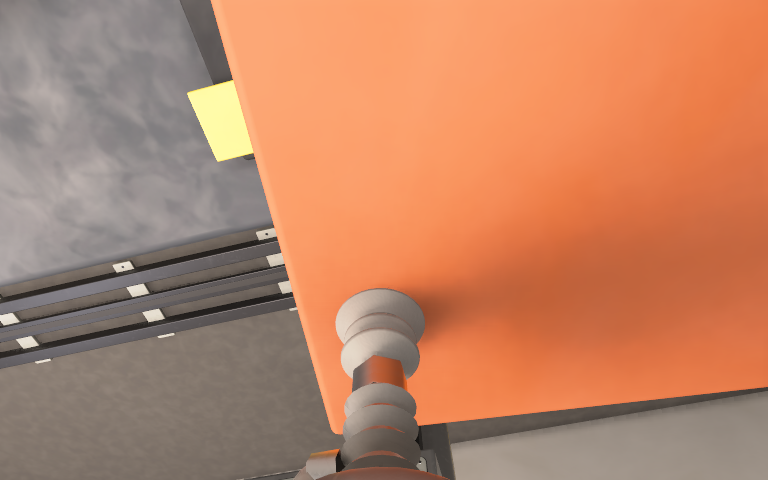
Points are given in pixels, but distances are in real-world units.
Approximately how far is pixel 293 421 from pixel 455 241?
1.78 meters

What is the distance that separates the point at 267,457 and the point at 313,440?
0.22m

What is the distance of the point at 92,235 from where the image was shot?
38.2cm

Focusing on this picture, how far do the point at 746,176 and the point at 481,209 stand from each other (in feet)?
0.21

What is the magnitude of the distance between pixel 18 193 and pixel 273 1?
393 mm

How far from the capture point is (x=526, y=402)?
0.14m

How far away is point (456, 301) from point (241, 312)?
137.8 cm

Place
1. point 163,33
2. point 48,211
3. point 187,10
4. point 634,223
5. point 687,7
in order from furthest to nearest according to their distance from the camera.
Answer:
1. point 48,211
2. point 163,33
3. point 187,10
4. point 634,223
5. point 687,7

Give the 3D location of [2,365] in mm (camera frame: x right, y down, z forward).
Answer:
(-1291, 425, 1494)

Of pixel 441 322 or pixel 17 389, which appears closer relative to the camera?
pixel 441 322

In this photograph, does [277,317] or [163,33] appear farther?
[277,317]

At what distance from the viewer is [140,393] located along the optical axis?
1621mm

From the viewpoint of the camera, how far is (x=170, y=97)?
1.073 feet

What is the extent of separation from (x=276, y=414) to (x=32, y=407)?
2.970 feet

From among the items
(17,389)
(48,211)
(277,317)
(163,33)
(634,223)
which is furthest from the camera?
(17,389)

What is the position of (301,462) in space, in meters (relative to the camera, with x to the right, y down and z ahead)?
(-0.341, 0.919, 1.824)

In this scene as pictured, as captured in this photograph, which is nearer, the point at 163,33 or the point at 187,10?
the point at 187,10

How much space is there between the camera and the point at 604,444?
1.63 meters

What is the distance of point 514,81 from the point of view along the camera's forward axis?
94 millimetres

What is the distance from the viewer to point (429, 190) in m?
0.10

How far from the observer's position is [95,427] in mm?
1707

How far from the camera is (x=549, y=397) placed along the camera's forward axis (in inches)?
5.42

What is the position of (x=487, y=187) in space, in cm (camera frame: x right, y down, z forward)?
(2.5, -1.2, 10.5)
